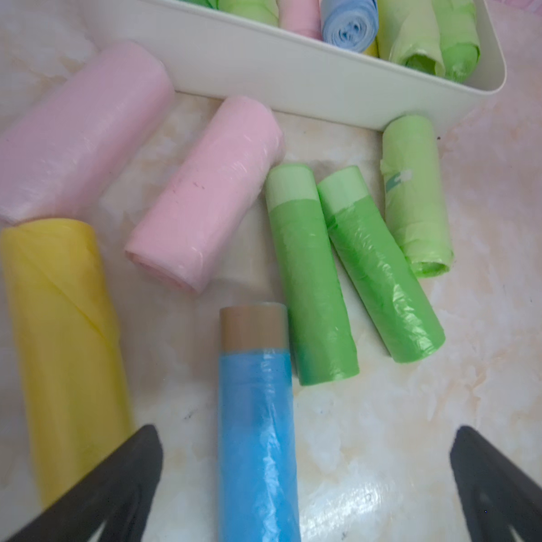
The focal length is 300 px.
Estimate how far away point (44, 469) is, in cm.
13.7
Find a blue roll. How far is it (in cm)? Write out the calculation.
Pixel: (340, 23)
Edges: (322, 26), (378, 26)
Size in pixels = 378 − 322 = 56 px
Actual size ≈ 4.4 cm
Distance from the camera = focal length × actual size ÷ size in pixels = 300 × 4.4 ÷ 56 = 23.6 cm
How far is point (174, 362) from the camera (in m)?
0.196
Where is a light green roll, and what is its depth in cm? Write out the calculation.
Pixel: (389, 288)
Edges: (329, 176), (424, 357)
Size in pixels = √((424 − 329)² + (357 − 176)²) = 204 px
Actual size ≈ 14.3 cm
Distance from the camera = focal length × actual size ÷ size in pixels = 300 × 14.3 ÷ 204 = 21.0 cm
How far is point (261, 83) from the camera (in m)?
0.236
